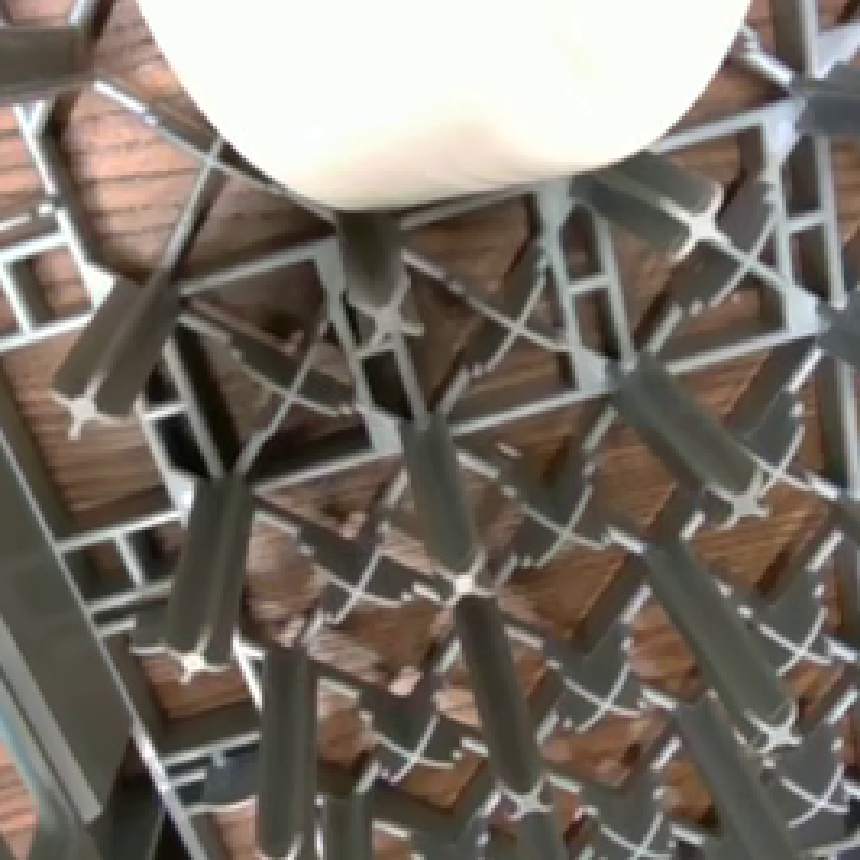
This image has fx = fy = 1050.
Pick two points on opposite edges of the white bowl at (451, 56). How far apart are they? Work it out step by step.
Actual size ~ 8.1 cm
Edge pixels: (182, 87), (706, 87)
Apparent size = 706 - 182 = 524 px
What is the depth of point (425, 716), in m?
0.283
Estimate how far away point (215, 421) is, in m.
0.262
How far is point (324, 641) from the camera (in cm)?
29.8
